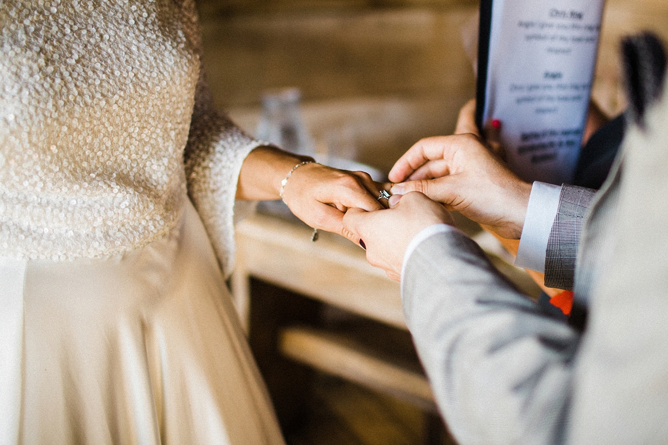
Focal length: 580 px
* **the shirt cuff at (538, 226) range from camera:** 63.5 cm
* **real distance the silver bracelet at (289, 176) to the suit sleeve at (566, 235):** 32.1 cm
